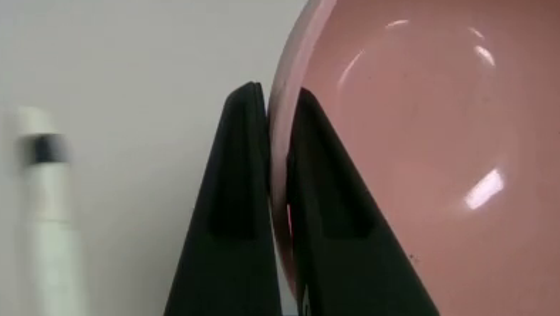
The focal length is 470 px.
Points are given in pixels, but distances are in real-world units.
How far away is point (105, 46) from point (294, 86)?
0.38 meters

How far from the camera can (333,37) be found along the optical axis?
0.14m

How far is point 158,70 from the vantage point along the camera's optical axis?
17.31 inches

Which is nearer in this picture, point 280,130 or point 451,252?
point 280,130

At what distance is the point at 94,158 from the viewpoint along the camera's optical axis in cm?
36.0

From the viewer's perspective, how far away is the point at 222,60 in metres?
0.49

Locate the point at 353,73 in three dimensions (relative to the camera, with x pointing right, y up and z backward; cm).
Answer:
(2.3, 2.7, -14.9)

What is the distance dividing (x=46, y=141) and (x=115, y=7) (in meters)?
0.19

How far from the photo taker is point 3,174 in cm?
32.0

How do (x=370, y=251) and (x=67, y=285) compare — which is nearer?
(x=370, y=251)

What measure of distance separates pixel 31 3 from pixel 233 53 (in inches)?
8.13

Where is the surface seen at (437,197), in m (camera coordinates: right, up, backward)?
(0.053, -0.013, -0.164)

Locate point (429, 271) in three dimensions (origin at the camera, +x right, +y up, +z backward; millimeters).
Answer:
(48, -36, -158)

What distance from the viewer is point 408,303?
7.0cm

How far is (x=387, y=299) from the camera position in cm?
7.0

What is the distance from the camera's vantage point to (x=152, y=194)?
36.9 centimetres

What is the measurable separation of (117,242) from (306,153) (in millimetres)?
275

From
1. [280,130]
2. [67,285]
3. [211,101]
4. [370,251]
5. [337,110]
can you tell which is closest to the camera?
[370,251]

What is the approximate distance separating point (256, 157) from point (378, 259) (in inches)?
1.25

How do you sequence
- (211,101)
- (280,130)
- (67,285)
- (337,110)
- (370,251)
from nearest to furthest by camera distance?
1. (370,251)
2. (280,130)
3. (337,110)
4. (67,285)
5. (211,101)

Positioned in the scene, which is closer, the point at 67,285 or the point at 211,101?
the point at 67,285

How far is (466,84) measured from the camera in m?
0.16

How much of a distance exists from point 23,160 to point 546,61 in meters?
0.33
